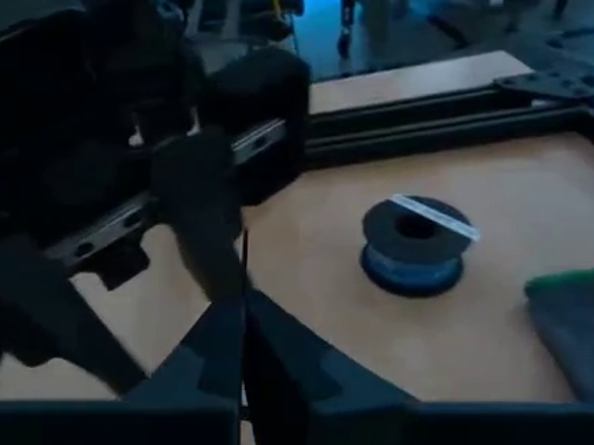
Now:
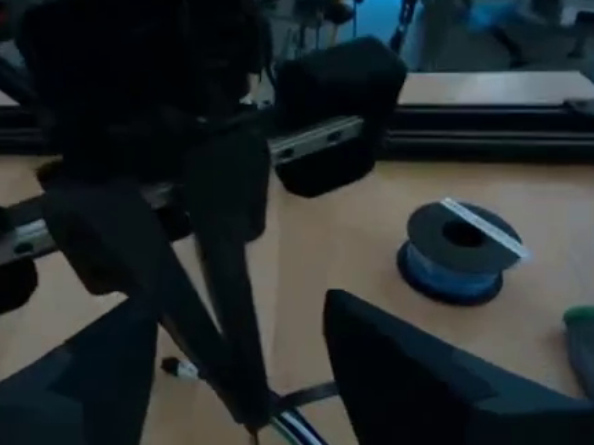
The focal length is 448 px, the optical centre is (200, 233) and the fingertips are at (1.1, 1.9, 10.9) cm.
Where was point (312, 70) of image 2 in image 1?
[223, 86]
